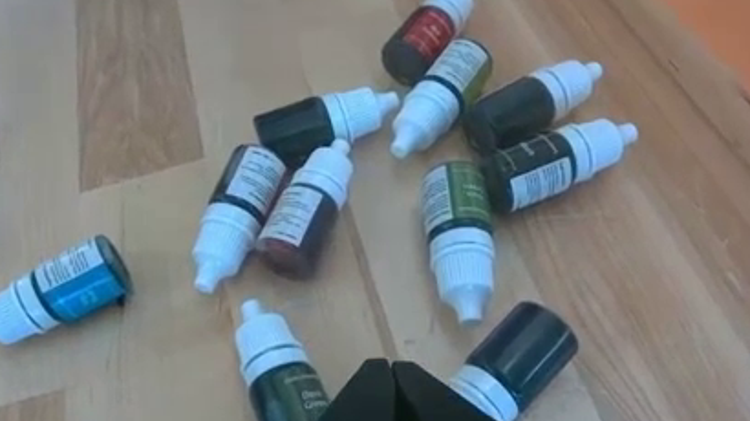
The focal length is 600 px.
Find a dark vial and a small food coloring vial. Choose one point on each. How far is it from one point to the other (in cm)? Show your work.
Dark vial: at (527, 348), depth: about 14.4 cm
Small food coloring vial: at (288, 396), depth: about 14.5 cm
Difference across the image: about 5.9 cm
Depth difference = 14.5 - 14.4 = 0.1 cm
Distance = sqrt(difference across the image^2 + depth difference^2) = sqrt(5.9^2 + 0.1^2) = 5.9 cm
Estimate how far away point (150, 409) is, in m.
0.166
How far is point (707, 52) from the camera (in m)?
0.208
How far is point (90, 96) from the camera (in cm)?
23.7
